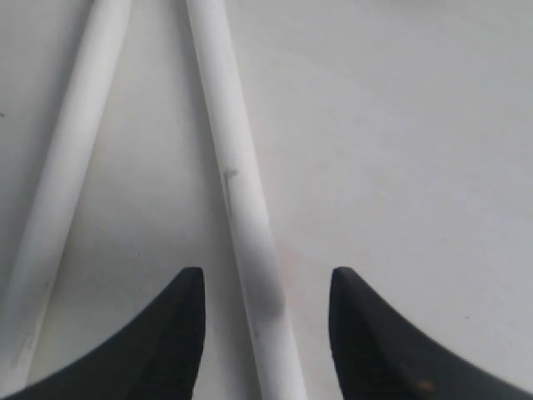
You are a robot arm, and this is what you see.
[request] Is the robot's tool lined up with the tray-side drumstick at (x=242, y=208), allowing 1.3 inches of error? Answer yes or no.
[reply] yes
